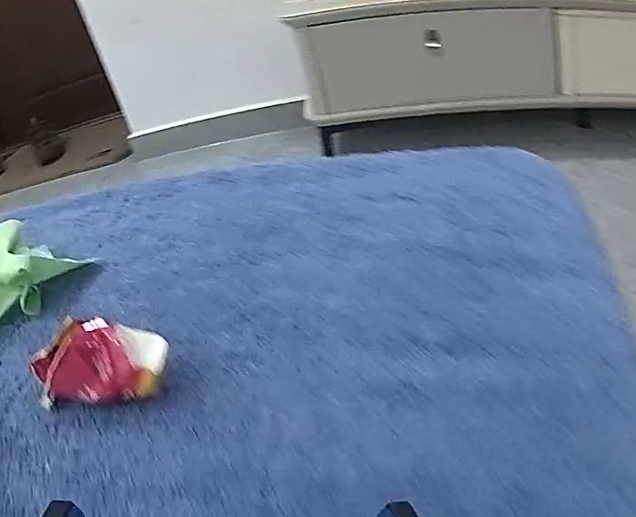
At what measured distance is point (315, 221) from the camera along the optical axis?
1.035ft

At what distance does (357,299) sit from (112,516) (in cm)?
14.2

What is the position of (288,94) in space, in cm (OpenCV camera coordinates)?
(-7.4, -49.2, 162.1)

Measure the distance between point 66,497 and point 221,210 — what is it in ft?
0.67

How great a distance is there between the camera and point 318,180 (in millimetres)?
355

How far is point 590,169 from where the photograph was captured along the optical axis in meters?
1.26

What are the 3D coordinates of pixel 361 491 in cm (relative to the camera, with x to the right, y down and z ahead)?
(1.6, 7.7, 17.6)

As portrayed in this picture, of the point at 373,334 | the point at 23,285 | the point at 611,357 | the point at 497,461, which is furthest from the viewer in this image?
the point at 23,285

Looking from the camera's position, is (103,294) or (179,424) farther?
(103,294)

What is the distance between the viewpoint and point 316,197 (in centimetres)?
33.6

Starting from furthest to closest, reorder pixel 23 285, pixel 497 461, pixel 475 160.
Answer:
pixel 475 160 > pixel 23 285 > pixel 497 461

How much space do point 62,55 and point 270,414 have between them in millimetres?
2379

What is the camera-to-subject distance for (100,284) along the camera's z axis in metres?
0.31

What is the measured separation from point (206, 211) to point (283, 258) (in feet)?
0.27

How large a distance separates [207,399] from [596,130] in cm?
153.8

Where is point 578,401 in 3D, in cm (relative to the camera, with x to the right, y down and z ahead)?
(10.0, 4.8, 18.9)

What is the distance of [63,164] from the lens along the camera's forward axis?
197.2cm

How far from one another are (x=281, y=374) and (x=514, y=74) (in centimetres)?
126.5

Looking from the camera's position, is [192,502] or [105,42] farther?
[105,42]

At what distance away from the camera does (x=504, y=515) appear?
0.16m

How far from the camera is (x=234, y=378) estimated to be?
229 millimetres

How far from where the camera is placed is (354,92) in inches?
51.66

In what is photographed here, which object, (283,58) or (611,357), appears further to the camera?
(283,58)
